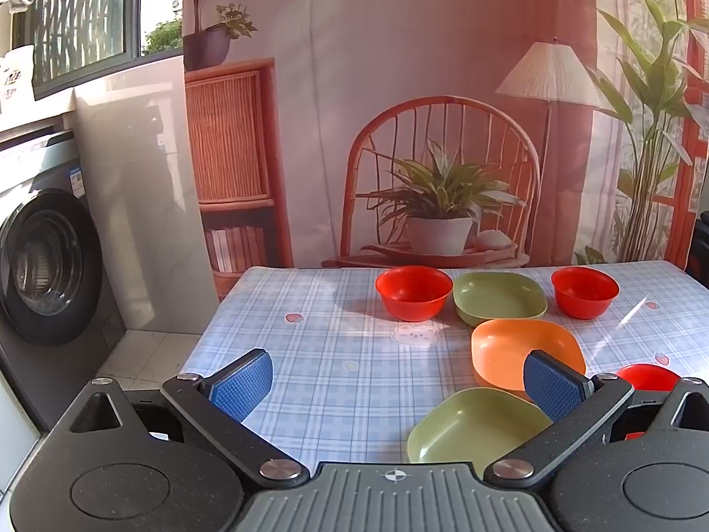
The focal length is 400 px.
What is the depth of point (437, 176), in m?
0.775
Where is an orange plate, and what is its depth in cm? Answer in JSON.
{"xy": [501, 344], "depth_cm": 52.1}
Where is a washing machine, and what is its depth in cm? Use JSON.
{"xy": [61, 301], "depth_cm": 92.4}
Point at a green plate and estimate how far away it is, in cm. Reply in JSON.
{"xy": [484, 296], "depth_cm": 63.3}
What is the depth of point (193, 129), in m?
0.703
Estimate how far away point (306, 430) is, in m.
0.397
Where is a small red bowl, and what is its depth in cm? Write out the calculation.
Pixel: (417, 286)
Opposite edges: (379, 293), (449, 293)
Size in the image = 449 - 379 = 70 px
True size ≈ 10.7 cm
Distance from the camera = focal length · true size / size in the image = 400 · 10.7 / 70 = 61.1 cm
